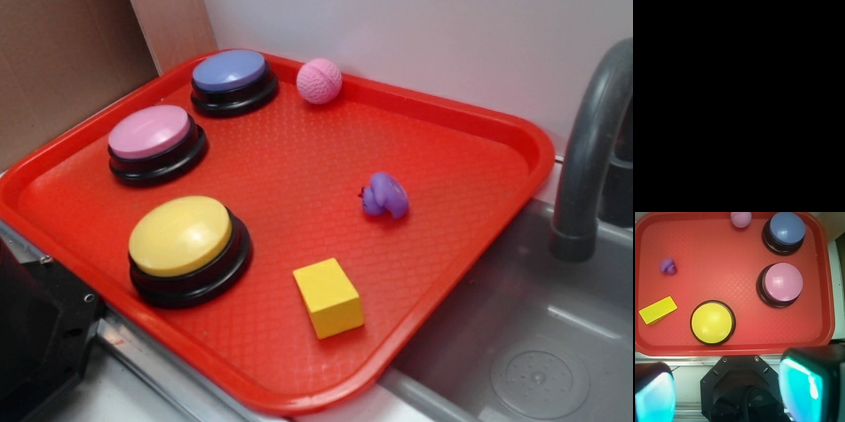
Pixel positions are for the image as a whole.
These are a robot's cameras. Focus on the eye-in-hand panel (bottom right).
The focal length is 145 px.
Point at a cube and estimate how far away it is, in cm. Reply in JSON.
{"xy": [658, 309], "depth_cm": 27.3}
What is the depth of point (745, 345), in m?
0.290
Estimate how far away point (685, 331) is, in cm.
28.9
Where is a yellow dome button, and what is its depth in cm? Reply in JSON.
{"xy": [712, 321], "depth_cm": 25.1}
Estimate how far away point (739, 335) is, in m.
0.292
